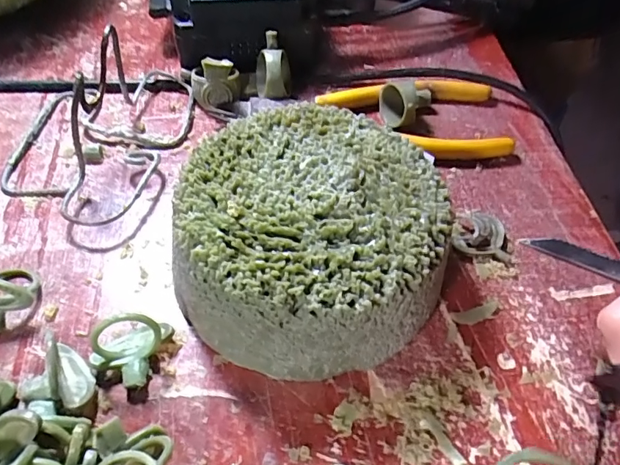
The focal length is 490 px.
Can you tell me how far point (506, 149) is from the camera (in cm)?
25.4

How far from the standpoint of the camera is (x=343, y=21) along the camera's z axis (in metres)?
0.294

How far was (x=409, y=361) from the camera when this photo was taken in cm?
18.5

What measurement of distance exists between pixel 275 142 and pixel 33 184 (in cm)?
12.4

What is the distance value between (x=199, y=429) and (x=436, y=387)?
0.279ft

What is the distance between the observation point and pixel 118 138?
0.248 m

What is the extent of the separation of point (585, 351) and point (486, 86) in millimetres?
160

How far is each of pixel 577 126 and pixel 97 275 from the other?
5.348 feet

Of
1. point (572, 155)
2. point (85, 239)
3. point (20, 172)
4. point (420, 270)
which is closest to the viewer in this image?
point (420, 270)

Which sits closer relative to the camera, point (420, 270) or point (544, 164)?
point (420, 270)

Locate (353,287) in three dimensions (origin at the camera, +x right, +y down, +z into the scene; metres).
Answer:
(0.014, 0.017, 0.155)

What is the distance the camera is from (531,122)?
0.282 m

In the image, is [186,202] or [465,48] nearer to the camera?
[186,202]

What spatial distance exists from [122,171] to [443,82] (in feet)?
0.603

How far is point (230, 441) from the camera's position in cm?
16.3

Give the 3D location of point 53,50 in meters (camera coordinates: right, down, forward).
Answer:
(-0.155, -0.110, 0.295)

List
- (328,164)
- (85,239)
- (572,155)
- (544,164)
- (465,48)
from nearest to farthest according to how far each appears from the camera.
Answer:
(328,164), (85,239), (544,164), (465,48), (572,155)

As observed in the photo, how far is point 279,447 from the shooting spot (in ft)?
0.535

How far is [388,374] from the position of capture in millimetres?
182

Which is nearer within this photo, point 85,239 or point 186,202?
point 186,202

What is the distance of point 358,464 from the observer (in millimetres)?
161

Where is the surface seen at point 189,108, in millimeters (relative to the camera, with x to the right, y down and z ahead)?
(-65, -67, 265)

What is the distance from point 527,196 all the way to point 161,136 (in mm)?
188
